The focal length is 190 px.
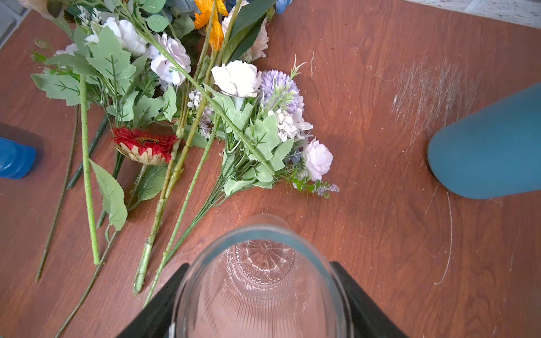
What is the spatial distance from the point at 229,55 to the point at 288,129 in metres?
0.139

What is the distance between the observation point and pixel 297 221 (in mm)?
267

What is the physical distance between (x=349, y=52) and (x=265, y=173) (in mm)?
265

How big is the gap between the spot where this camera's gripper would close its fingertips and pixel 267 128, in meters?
0.159

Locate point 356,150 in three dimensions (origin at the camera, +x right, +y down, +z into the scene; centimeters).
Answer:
(14.7, -2.0, 28.7)

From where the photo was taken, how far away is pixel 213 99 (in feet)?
0.794

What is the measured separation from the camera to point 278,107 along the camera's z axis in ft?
0.742

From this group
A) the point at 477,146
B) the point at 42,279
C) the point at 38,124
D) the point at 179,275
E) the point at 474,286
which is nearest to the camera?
the point at 179,275

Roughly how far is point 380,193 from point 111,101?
0.414 m

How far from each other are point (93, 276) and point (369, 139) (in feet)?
1.440

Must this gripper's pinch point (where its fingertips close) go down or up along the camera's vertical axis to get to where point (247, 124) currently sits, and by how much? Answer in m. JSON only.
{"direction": "up", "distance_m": 0.098}

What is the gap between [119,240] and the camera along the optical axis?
277 mm

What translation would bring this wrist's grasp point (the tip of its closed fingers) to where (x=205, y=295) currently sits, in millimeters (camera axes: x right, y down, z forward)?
(-23, 5, -9)

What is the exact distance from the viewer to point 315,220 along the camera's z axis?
0.266 metres

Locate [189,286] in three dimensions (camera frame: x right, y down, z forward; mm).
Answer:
(-28, 47, 78)

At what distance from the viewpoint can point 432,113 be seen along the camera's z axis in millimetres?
294

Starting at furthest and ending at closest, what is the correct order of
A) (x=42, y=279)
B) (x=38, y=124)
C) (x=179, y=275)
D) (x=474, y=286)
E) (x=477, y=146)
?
(x=38, y=124) → (x=42, y=279) → (x=474, y=286) → (x=477, y=146) → (x=179, y=275)

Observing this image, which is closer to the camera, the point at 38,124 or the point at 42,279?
the point at 42,279

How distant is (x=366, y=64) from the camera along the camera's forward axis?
1.062 feet

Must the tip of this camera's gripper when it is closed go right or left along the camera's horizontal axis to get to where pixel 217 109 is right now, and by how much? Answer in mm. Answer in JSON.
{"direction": "left", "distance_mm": 51}

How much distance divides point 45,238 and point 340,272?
0.414 m

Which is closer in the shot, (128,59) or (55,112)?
(128,59)

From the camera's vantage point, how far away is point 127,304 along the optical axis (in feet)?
0.837

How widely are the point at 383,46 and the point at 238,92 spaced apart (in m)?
0.292

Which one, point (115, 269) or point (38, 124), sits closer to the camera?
point (115, 269)

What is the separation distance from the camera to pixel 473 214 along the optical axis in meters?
0.255

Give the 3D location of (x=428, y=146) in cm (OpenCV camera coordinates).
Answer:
(24.1, -2.4, 26.9)
